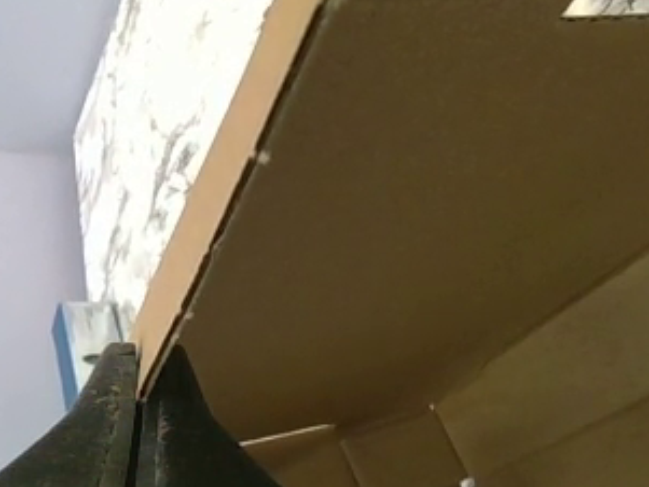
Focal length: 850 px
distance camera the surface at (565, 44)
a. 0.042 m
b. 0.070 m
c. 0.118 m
c
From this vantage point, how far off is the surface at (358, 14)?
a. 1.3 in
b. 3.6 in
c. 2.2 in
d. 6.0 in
b
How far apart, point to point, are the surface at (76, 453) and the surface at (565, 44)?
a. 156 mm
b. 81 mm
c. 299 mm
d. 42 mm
b
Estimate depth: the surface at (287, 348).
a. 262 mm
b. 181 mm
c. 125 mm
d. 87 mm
b
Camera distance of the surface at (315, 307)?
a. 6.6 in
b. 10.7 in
a
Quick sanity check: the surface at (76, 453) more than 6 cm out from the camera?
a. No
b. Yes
b
